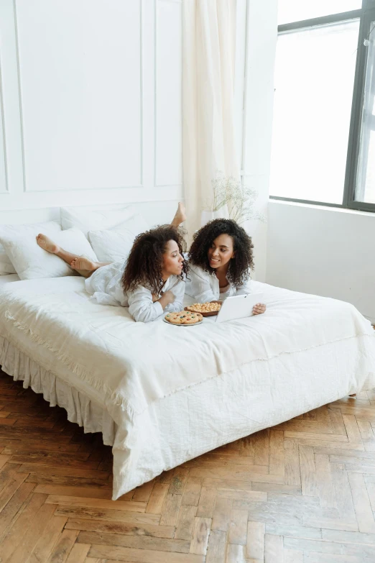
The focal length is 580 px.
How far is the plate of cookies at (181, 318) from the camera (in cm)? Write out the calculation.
Opposite edges: (164, 318), (203, 318)
Real size: about 18.4 cm
Size in the image = 203 - 164 = 39 px
Distance from the camera = focal length * real size / size in the image = 580 * 18.4 / 39 = 273.6 cm
